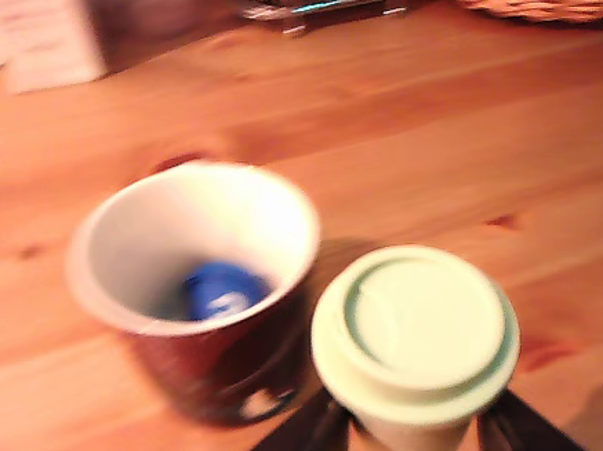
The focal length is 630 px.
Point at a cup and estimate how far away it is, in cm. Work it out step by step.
Position in the image: (195, 282)
Endpoints: (177, 406), (202, 162)
Apparent size = √((202 - 177)² + (406 - 162)²) = 245 px
Physical size ≈ 9.6 cm
Depth = focal length × physical size / apparent size = 630 × 9.6 / 245 = 24.7 cm
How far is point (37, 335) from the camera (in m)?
0.29
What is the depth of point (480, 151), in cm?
39.0
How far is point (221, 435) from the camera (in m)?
0.26
